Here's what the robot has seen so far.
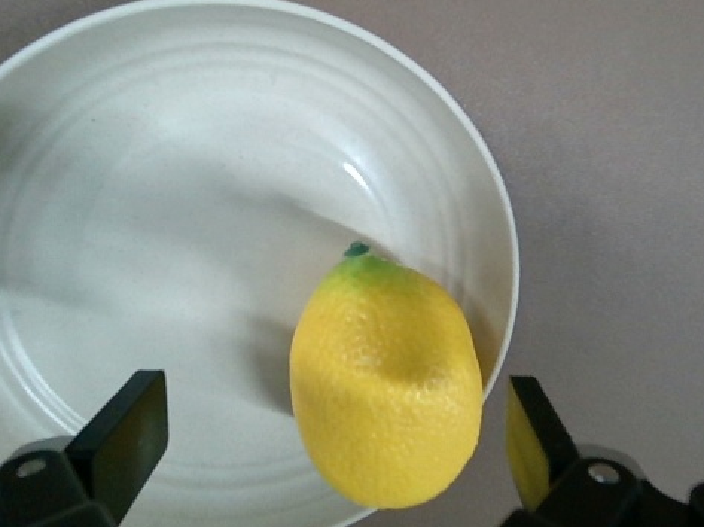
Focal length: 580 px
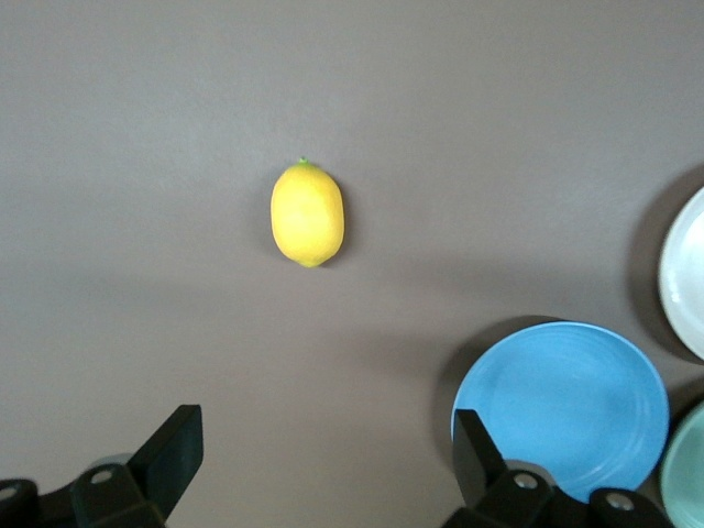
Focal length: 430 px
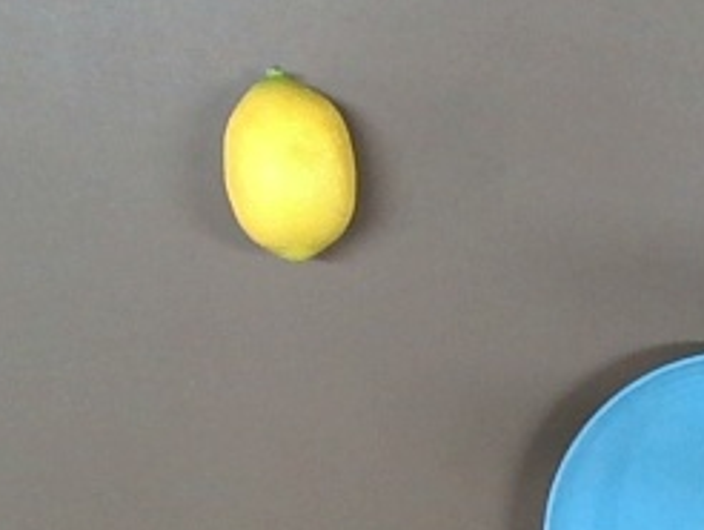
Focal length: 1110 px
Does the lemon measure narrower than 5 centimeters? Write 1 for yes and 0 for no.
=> 0
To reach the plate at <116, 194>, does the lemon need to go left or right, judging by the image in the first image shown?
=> left
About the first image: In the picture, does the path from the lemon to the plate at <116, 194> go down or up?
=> up
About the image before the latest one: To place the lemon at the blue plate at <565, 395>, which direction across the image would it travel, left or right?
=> right
